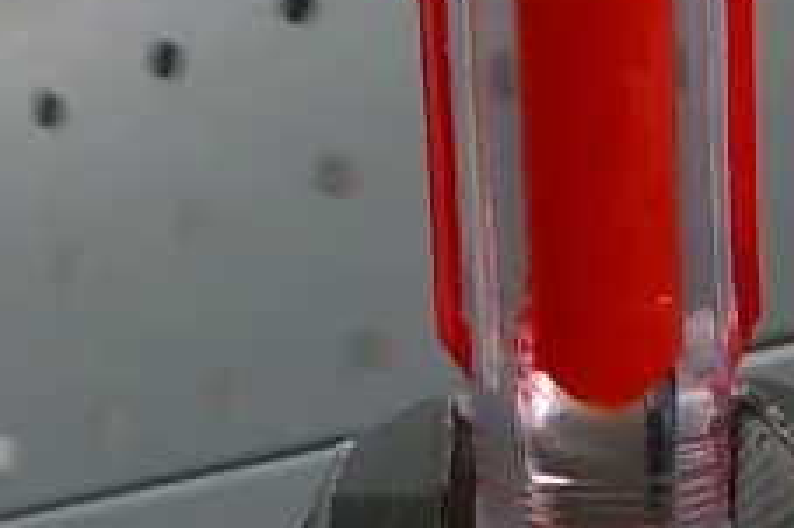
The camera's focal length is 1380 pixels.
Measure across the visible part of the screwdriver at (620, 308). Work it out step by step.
Physical size ≈ 2.3 cm
Opposite edges: (435, 313), (757, 305)
Apparent size = √((757 - 435)² + (313 - 305)²) = 322 px
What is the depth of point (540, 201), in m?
0.091
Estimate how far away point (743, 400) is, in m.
0.098
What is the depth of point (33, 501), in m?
0.227
